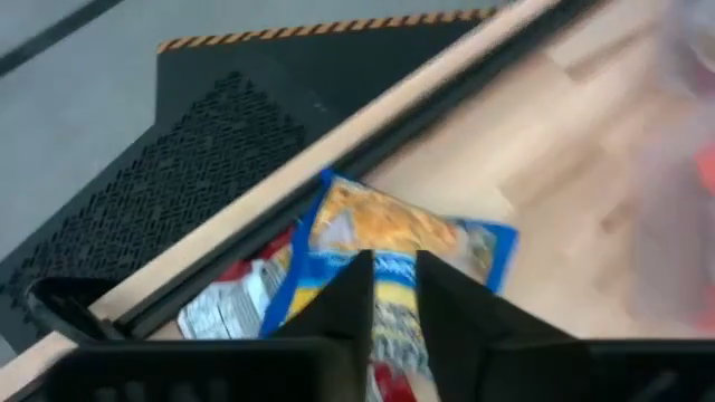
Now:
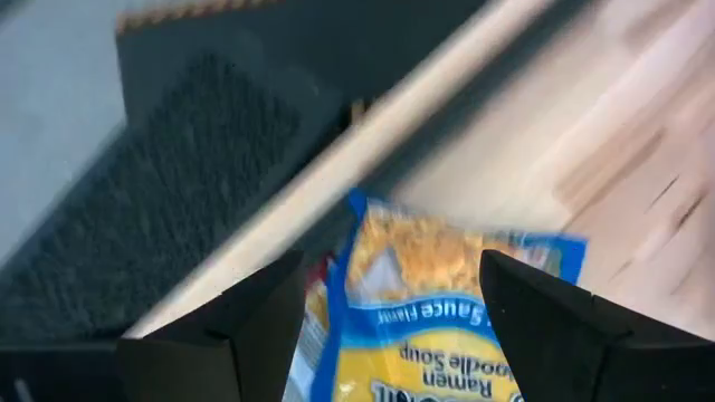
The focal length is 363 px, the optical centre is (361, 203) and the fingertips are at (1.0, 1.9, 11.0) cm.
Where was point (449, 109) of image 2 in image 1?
[415, 115]
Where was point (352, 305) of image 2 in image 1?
[311, 252]
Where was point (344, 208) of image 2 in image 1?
[317, 182]
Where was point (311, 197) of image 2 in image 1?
[293, 174]
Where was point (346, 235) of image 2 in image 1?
[315, 201]
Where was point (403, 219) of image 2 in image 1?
[362, 191]
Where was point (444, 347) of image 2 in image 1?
[382, 296]
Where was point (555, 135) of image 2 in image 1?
[505, 143]
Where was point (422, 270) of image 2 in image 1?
[372, 231]
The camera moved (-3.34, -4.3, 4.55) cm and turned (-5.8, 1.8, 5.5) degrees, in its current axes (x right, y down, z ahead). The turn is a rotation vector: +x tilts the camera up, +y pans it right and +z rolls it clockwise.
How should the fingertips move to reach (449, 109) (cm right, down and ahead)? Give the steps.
Match in image 1: (415, 115)
Lens distortion: small
With the camera's turn undone = (415, 115) rotated by (5.8, -1.8, -5.5) degrees = (394, 71)
Parallax in x = 394 - 449 = -55 px
Pixels from centre = 394 - 361 = 33 px
Depth = (focal length × move right - pixels from centre × move ahead) / parallax = (363 × (-3.34) - 33 × 4.55) / (-55) = (-1212.42 - 150.15) / (-55) = -1362.57 / (-55) = 24.8 cm
Right of the camera = (x - centre x) × depth / focal length = (449 - 361) × 24.8 / 363 = 6.0 cm
Down from the camera = (y - centre y) × depth / focal length = (109 - 203) × 24.8 / 363 = -6.4 cm
Offset = (right, down, depth) - fingertips = (6.0, -6.4, 24.8) - (1.0, 1.9, 11.0) = (5.0, -8.3, 13.8) cm
Between the fingers? no
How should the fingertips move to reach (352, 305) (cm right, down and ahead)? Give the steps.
Match in image 1: (311, 252)
Lens distortion: small
With the camera's turn undone = (311, 252) rotated by (5.8, -1.8, -5.5) degrees = (303, 220)
Parallax in y = 220 - 305 = -85 px
Pixels from centre = 220 - 203 = 17 px
Depth = (focal length × move down - pixels from centre × move ahead) / parallax = (363 × (-4.3) - 17 × 4.55) / (-85) = (-1560.9 - 77.35) / (-85) = -1638.25 / (-85) = 19.3 cm
Right of the camera = (x - centre x) × depth / focal length = (352 - 361) × 19.3 / 363 = -0.5 cm
Down from the camera = (y - centre y) × depth / focal length = (305 - 203) × 19.3 / 363 = 5.4 cm
Offset = (right, down, depth) - fingertips = (-0.5, 5.4, 19.3) - (1.0, 1.9, 11.0) = (-1.5, 3.5, 8.3) cm
Between the fingers? no
